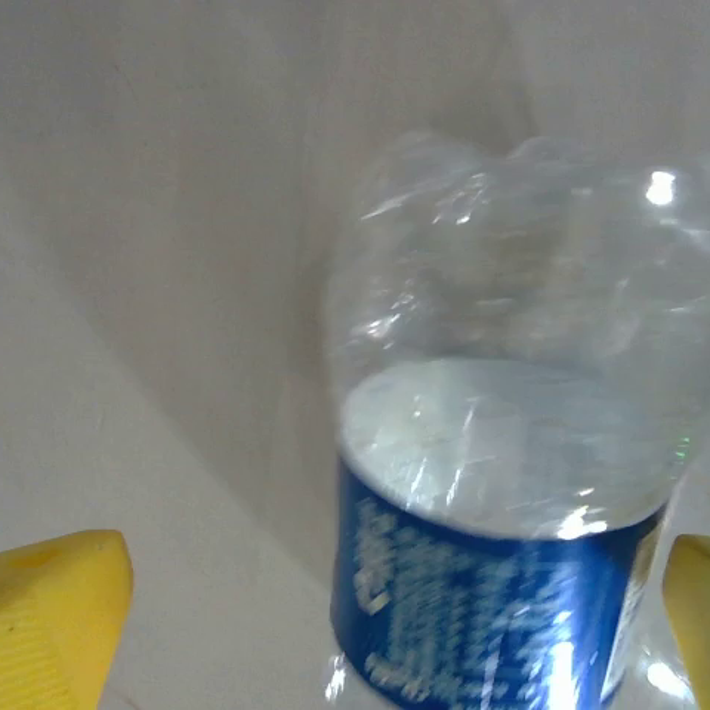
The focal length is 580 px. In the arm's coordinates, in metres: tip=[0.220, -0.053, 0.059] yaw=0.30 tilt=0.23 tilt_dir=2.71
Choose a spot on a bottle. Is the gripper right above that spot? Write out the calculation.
Bottle: at (536, 303)
Where the gripper would land: (431, 438)
Offset right in the image ≈ 0.022 m
Offset up in the image ≈ 0.033 m
Image right, in the arm's axes = (cos(yaw), sin(yaw)) = (cos(0.30), sin(0.30)) = (0.955, 0.296)
Image up, in the arm's axes = (-sin(yaw), cos(yaw)) = (-0.296, 0.955)
Move = offset right × image right + offset up × image up = 0.022 × (0.955, 0.296) + 0.033 × (-0.296, 0.955) = (0.011, 0.038) m
Goal = tip + move = (0.220, -0.053) + (0.011, 0.038) = (0.231, -0.015) m
Length of the move = √(0.011² + 0.038²) = 0.040 m
Lined up (within 0.02 m)? 0.040 ≥ 0.02, so no
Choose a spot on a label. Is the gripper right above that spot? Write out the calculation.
Label: at (454, 620)
Where the gripper would land: (431, 438)
Offset right in the image ≈ 0.010 m
Offset up in the image ≈ -0.006 m
Image right, in the arm's axes = (cos(yaw), sin(yaw)) = (cos(0.30), sin(0.30)) = (0.955, 0.296)
Image up, in the arm's axes = (-sin(yaw), cos(yaw)) = (-0.296, 0.955)
Move = offset right × image right + offset up × image up = 0.010 × (0.955, 0.296) + (-0.006) × (-0.296, 0.955) = (0.011, -0.003) m
Goal = tip + move = (0.220, -0.053) + (0.011, -0.003) = (0.231, -0.056) m
Length of the move = √(0.011² + (-0.003)²) = 0.011 m
Lined up (within 0.02 m)? 0.011 < 0.02, so yes
